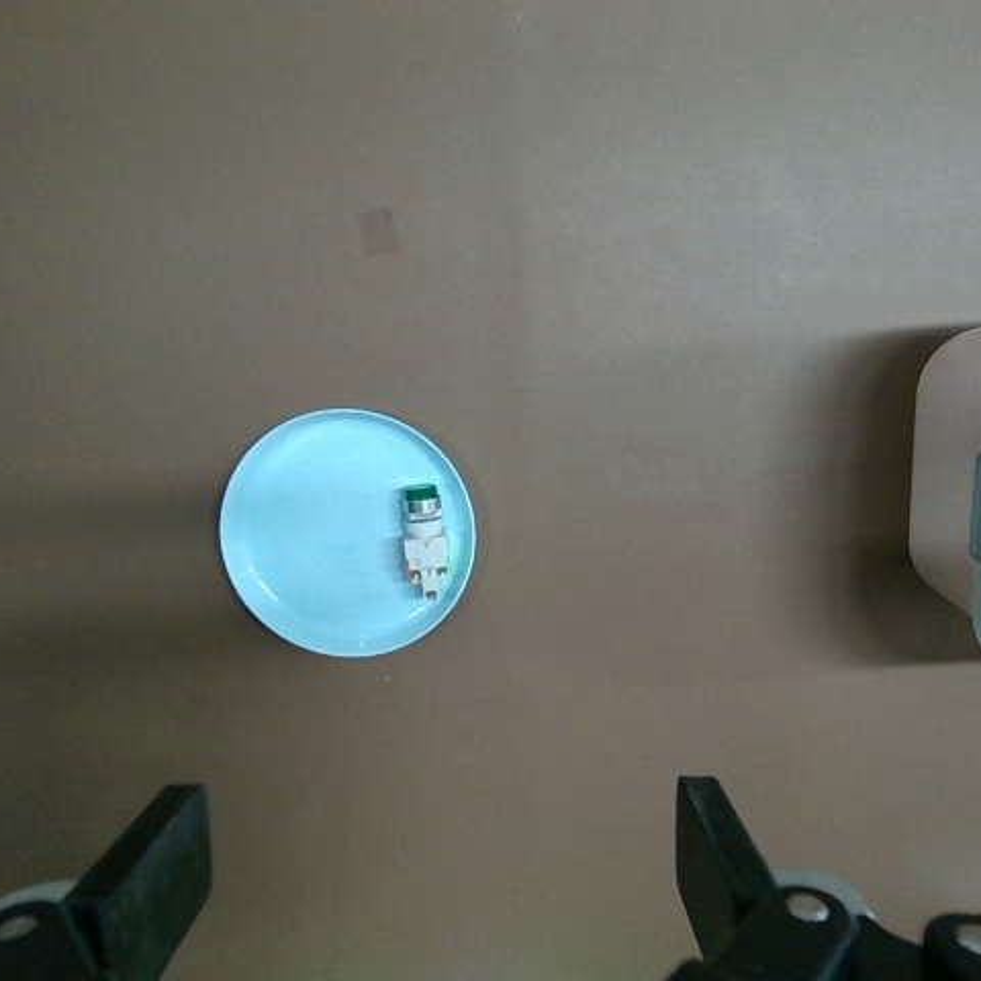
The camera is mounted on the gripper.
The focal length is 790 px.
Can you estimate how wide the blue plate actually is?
around 18.3 cm

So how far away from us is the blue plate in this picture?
around 58.3 cm

